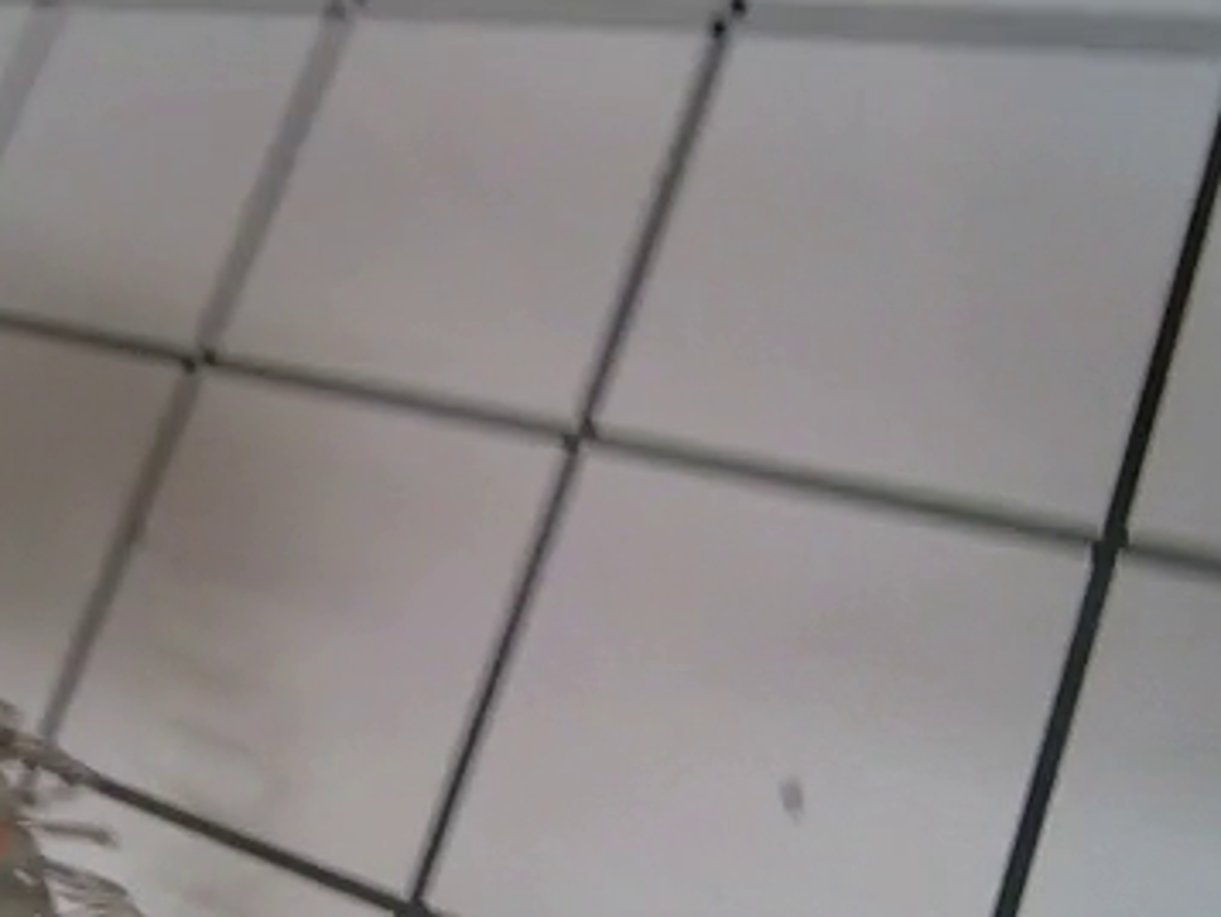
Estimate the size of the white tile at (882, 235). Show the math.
Physical size: about 9.3 cm
Opposite edges: (684, 193), (1162, 295)
Apparent size = sqrt((1162 - 684)^2 + (295 - 193)^2) = 489 px
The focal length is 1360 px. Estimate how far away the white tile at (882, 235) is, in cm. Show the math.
Depth = focal length * physical size / apparent size = 1360 * 9.3 / 489 = 25.9 cm
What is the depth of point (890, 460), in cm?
24.8
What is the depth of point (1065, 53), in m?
0.257
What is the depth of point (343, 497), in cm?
29.3
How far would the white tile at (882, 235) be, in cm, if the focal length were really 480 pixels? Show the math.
Depth = focal length * physical size / apparent size = 480 * 9.3 / 489 = 9.1 cm
